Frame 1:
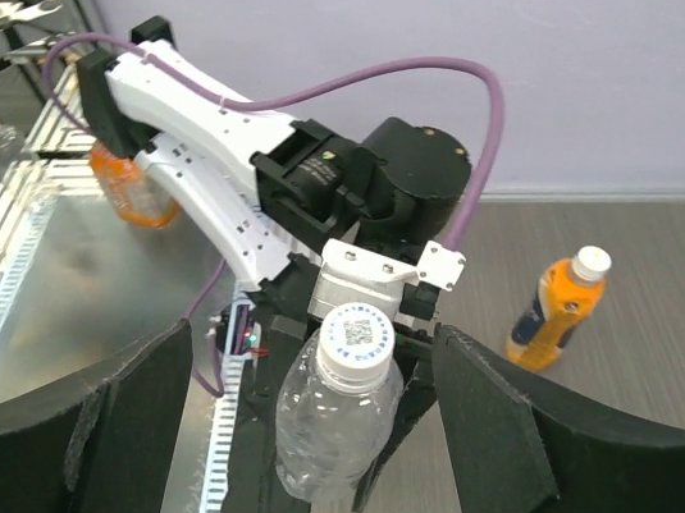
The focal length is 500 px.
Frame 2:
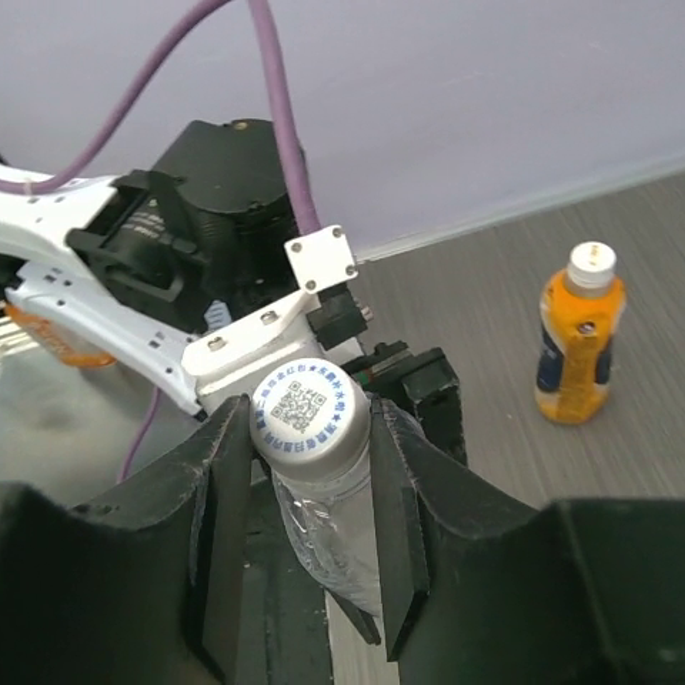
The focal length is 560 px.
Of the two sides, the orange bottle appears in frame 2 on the right.
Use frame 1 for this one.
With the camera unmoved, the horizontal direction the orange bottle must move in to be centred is left.
